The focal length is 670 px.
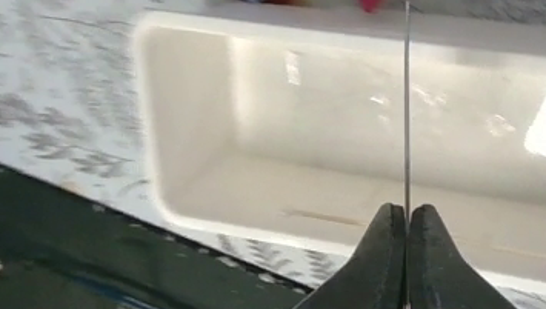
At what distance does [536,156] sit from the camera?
0.936 feet

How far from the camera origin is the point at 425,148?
0.308m

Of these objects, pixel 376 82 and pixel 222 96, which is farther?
pixel 222 96

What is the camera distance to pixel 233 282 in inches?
15.94

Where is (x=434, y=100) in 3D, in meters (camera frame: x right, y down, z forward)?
(0.074, -0.025, 0.296)

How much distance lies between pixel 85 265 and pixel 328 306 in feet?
1.282

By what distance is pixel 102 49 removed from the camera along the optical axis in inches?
14.93

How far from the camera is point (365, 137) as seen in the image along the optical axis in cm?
32.2

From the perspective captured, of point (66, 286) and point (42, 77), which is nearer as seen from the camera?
point (42, 77)

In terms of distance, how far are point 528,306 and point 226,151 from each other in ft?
0.565

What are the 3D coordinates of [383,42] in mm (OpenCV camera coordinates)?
(39, -40, 233)

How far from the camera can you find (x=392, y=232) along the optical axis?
0.118 m

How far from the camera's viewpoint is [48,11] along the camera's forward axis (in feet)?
1.265

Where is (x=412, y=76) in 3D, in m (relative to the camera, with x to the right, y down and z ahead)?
(0.064, -0.036, 0.296)

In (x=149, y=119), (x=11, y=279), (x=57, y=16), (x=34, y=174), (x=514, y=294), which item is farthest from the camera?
(x=11, y=279)

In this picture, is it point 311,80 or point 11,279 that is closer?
point 311,80

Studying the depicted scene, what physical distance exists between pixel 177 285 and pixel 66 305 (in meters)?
0.091

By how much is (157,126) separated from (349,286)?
219 mm

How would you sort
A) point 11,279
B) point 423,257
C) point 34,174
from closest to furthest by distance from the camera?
1. point 423,257
2. point 34,174
3. point 11,279

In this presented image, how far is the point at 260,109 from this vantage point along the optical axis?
1.138ft

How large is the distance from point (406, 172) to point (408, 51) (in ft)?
0.336

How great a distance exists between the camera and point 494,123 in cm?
28.8

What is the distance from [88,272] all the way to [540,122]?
0.304 m
